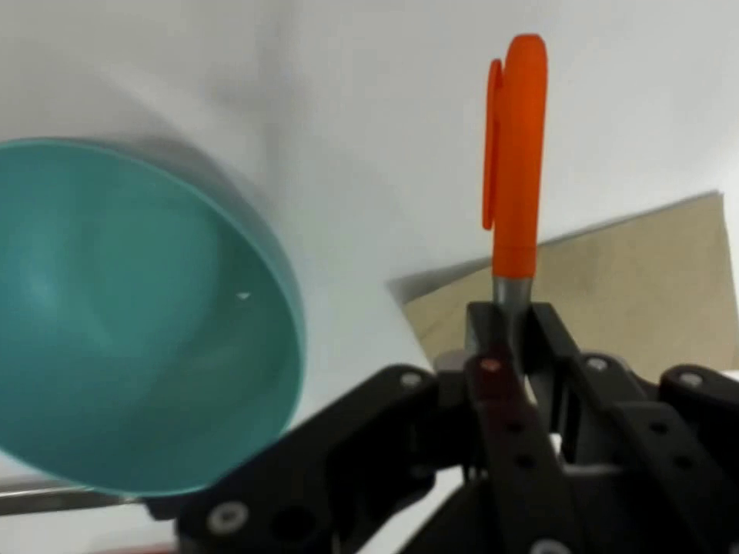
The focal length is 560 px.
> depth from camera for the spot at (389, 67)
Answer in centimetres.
around 25.6 cm
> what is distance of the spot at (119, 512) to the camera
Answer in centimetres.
around 39.4 cm
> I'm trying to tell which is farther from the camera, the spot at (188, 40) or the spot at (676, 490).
the spot at (188, 40)
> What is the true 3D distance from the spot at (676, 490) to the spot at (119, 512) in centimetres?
around 40.2 cm
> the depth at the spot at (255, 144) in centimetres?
around 27.5 cm
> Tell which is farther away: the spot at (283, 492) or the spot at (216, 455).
the spot at (216, 455)
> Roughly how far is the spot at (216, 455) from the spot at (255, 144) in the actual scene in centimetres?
around 15.7 cm
